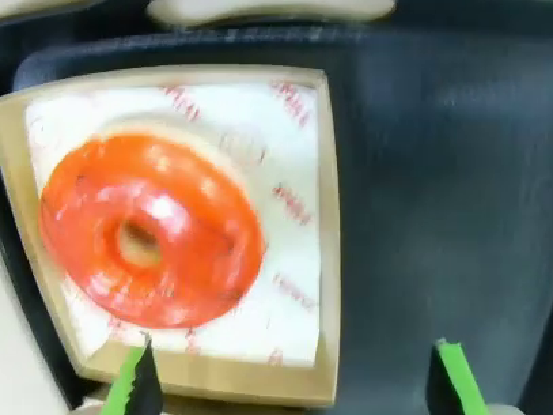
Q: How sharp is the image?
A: The image is somewhat blurry, with soft edges and little fine detail.
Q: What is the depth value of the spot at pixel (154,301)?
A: approximately 19.7 centimeters
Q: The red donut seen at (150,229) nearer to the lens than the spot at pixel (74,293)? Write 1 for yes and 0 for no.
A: 1
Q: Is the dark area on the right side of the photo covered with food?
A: No, it's empty.
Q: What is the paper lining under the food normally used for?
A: Keeping the box or tray clean.
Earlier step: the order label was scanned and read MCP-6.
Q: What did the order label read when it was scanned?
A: MCP-6
